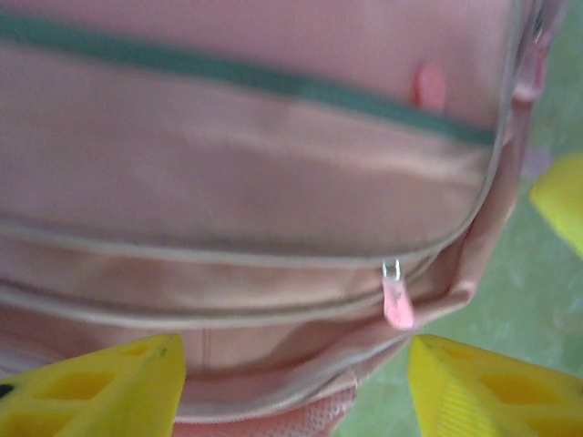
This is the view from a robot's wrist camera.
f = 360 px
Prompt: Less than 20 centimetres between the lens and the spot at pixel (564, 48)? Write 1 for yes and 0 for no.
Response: 0

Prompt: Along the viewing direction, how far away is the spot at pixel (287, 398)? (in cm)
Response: 14.8

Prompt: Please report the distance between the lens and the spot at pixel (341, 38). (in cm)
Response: 12.9

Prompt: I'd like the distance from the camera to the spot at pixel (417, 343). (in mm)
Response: 88

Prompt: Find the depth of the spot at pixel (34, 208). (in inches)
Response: 4.0

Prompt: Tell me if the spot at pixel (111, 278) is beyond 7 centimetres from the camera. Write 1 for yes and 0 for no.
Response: 1

